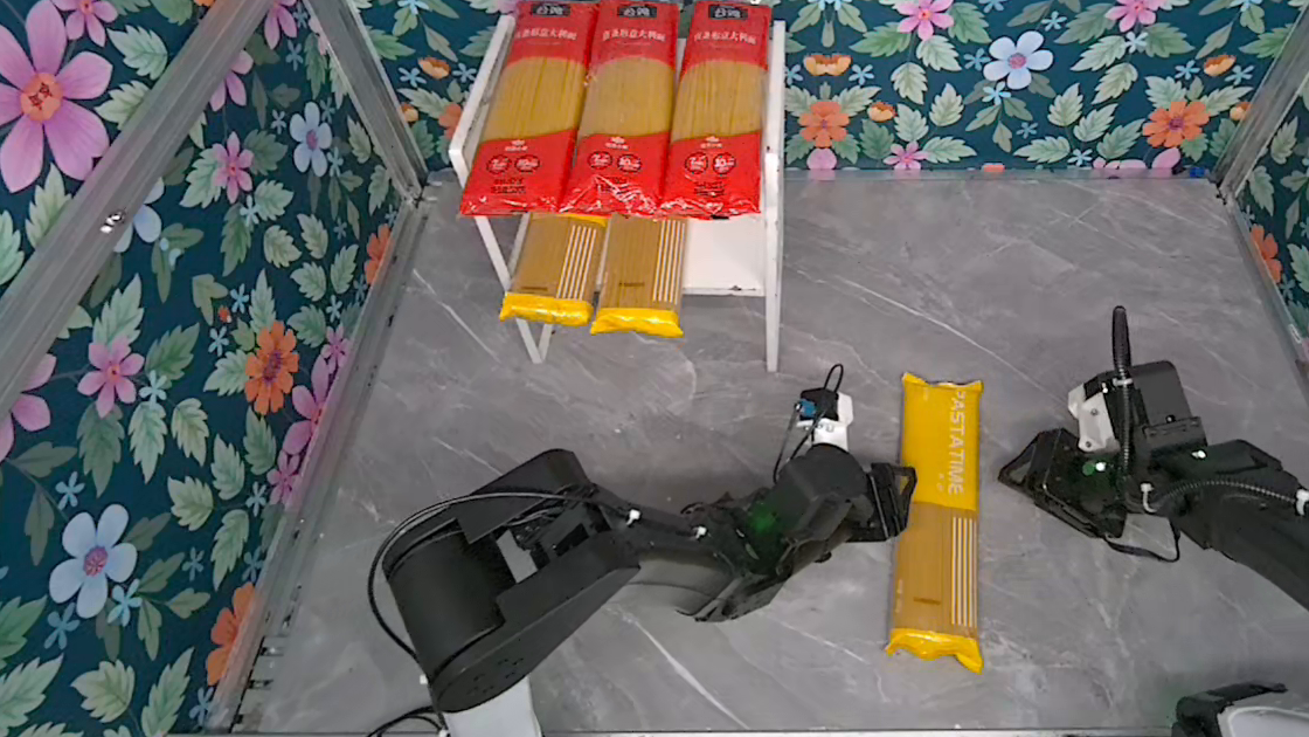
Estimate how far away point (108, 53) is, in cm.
72.6
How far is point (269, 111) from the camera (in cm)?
95.5
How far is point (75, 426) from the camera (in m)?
0.702
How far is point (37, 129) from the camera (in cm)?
65.9
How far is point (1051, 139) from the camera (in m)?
1.230
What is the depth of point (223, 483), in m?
0.881
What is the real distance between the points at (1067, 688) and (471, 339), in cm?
76.9
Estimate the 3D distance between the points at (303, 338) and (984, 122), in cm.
92.4
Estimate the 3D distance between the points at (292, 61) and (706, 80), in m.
0.533
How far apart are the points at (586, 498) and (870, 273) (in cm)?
65.5
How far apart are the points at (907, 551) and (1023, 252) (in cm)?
45.5
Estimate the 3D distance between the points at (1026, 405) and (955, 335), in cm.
12.1
